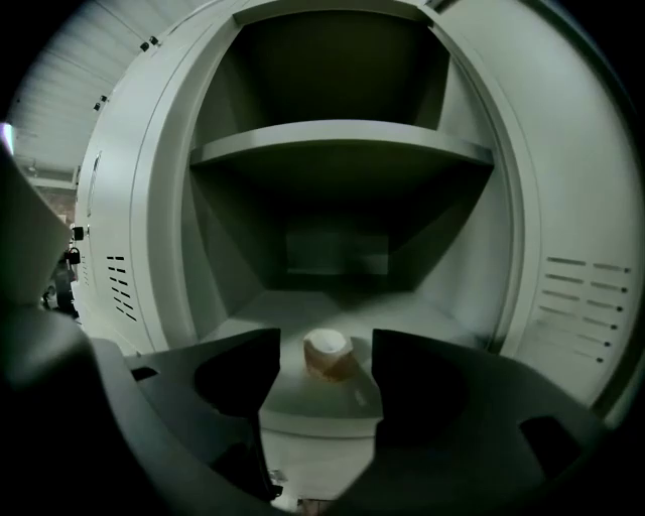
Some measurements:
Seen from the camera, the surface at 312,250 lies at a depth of 18.7 in.
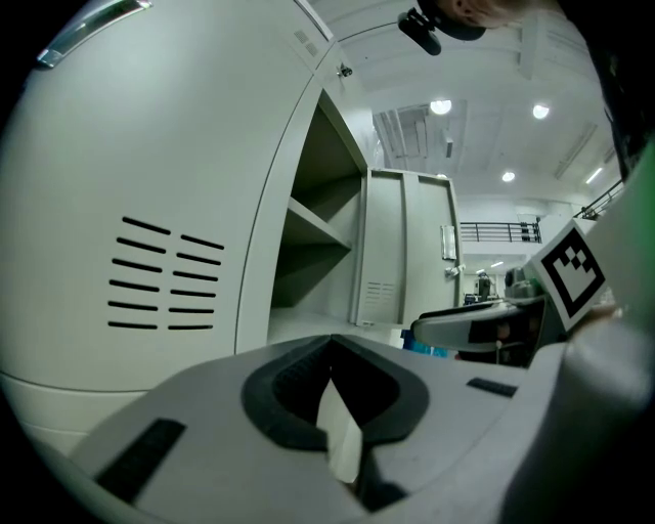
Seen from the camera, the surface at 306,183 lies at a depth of 20.9 in.
